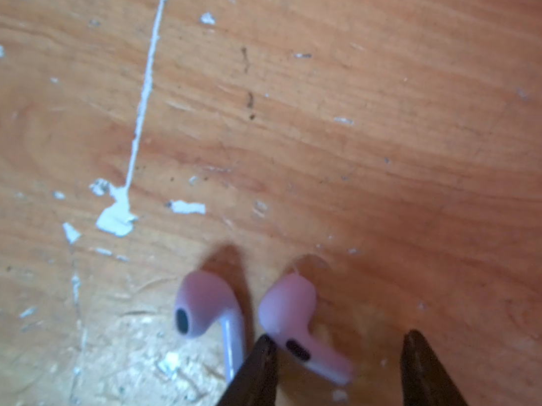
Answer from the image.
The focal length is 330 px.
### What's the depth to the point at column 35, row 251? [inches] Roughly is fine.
Around 5in

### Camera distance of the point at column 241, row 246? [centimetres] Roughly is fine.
Around 11cm

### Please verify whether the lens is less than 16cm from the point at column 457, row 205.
Yep

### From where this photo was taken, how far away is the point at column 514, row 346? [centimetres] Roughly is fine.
Around 9cm

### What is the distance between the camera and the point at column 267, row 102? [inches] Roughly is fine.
Around 4in

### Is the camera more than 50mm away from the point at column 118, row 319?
Yep

